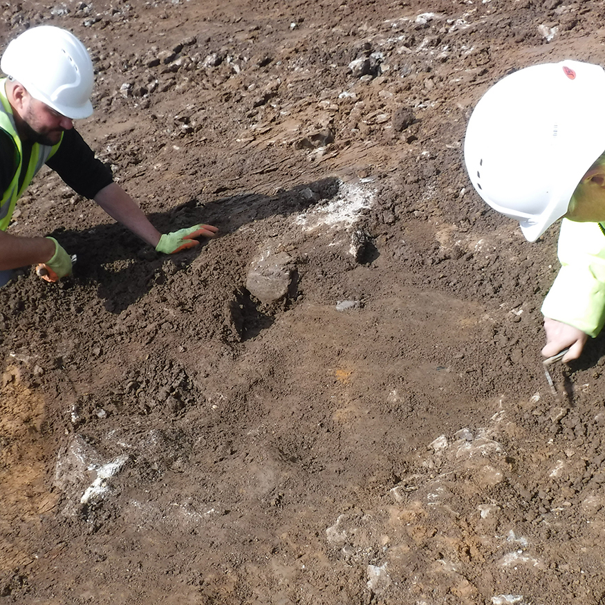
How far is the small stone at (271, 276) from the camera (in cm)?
383.6
